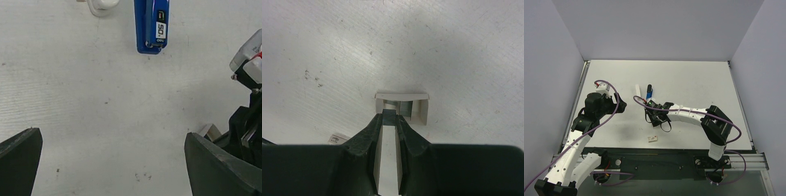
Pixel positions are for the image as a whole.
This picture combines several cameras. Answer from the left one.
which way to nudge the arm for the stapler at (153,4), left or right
right

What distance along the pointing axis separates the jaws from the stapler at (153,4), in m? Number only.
0.234

